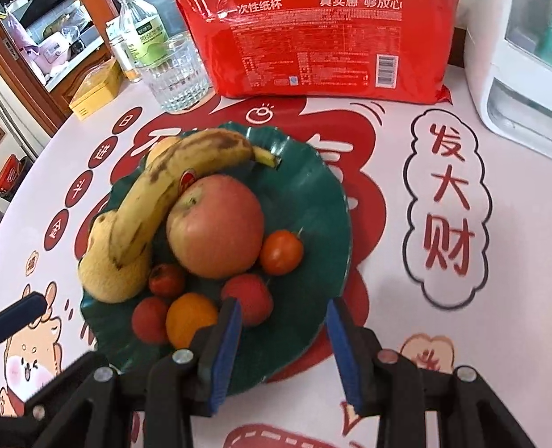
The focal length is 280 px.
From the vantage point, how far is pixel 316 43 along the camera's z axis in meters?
0.22

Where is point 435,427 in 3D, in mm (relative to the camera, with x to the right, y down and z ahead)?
(104, 133, 118)

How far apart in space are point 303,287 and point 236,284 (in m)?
0.04

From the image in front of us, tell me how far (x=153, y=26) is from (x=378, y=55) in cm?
36.7

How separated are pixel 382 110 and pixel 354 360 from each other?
0.875 ft

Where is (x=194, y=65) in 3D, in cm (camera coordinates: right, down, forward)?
(-10.8, -20.9, 30.3)

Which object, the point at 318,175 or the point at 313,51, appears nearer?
the point at 318,175

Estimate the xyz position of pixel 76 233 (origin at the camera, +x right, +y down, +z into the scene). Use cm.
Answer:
(-24.5, 0.9, 26.9)

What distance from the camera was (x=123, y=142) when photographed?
0.34 meters

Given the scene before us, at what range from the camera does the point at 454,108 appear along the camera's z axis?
0.25 meters

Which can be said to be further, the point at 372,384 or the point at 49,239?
the point at 49,239

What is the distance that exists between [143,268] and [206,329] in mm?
114

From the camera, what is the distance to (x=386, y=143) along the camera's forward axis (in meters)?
0.24

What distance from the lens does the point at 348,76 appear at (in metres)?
0.25

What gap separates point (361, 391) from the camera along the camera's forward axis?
0.07m

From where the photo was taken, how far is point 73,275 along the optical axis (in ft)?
0.78

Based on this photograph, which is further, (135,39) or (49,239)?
(135,39)

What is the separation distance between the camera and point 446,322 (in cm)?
15.2

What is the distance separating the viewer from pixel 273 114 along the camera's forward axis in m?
0.29

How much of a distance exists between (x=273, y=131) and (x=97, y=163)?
0.28 metres

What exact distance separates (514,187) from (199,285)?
0.30 metres

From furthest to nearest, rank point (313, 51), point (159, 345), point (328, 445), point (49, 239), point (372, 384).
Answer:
point (49, 239) → point (313, 51) → point (159, 345) → point (328, 445) → point (372, 384)

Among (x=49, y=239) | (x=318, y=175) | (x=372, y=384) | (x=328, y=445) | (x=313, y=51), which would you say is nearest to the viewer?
(x=372, y=384)
